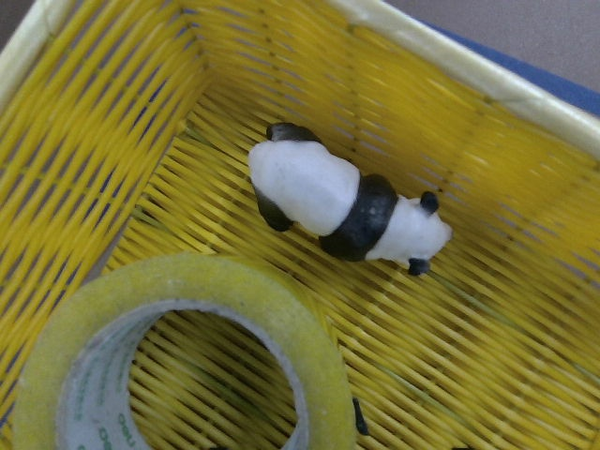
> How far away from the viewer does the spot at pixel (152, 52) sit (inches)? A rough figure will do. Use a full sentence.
In this image, the depth of the spot at pixel (152, 52) is roughly 7 inches.
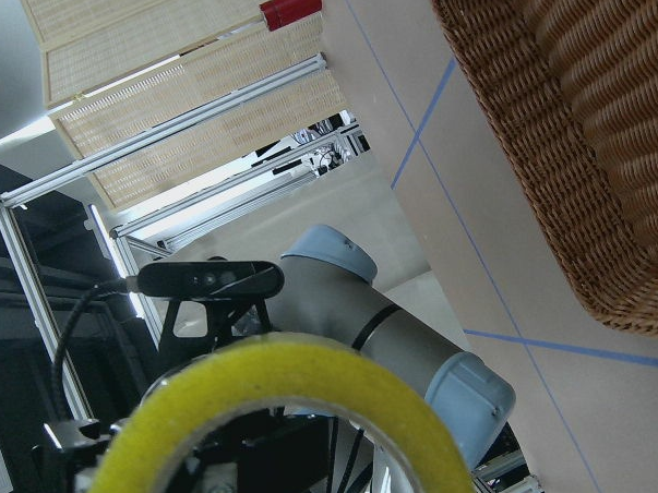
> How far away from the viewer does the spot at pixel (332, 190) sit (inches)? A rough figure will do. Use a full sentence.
In this image, the depth of the spot at pixel (332, 190) is roughly 75 inches.
